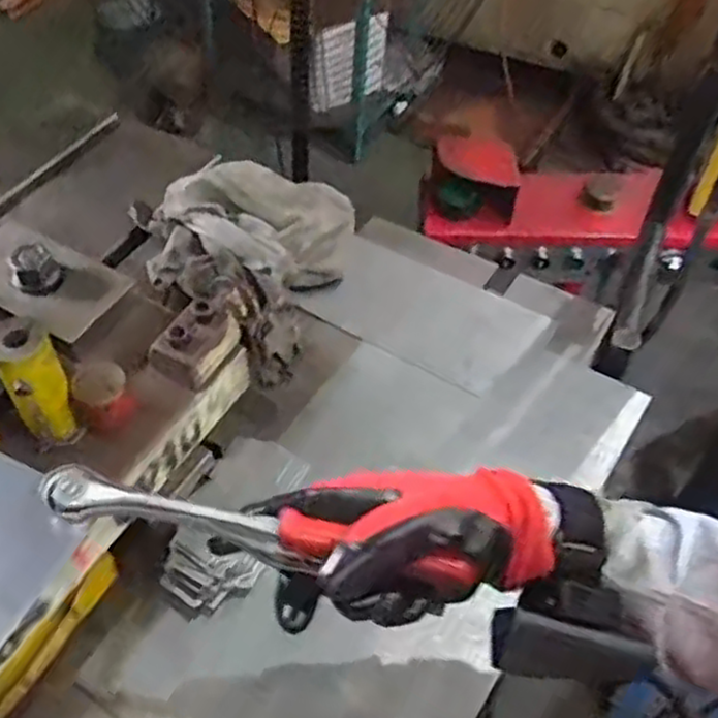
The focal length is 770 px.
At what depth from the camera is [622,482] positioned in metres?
2.05

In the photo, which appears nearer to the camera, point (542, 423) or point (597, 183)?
point (542, 423)

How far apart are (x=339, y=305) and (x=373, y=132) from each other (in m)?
2.17

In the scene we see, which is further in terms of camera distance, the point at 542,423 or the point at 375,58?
the point at 375,58

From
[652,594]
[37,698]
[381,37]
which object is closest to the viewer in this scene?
[652,594]

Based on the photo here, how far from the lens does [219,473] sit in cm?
62.2

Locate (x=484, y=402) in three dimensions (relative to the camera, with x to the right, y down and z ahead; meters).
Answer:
(0.116, 0.041, 0.752)

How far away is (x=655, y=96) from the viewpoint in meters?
2.61

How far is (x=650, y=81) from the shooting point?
2531 mm

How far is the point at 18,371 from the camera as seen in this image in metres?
0.49

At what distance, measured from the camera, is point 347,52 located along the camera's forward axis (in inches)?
94.93

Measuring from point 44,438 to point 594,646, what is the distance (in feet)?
1.28

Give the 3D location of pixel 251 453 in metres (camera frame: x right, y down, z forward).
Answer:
(-0.091, 0.079, 0.642)

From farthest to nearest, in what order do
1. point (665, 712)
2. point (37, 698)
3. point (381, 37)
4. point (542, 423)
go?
point (381, 37), point (542, 423), point (37, 698), point (665, 712)

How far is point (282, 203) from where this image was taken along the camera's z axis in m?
0.88

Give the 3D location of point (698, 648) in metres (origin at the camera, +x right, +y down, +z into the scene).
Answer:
(0.166, 0.143, 0.402)

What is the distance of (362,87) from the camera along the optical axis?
2.58 m

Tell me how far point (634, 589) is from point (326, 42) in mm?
2313

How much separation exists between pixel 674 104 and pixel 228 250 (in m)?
2.29

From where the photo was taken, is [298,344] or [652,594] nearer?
[652,594]

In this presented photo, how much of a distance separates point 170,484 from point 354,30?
2030mm

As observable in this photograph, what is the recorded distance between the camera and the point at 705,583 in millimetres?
392

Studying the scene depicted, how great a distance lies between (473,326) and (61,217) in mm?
487
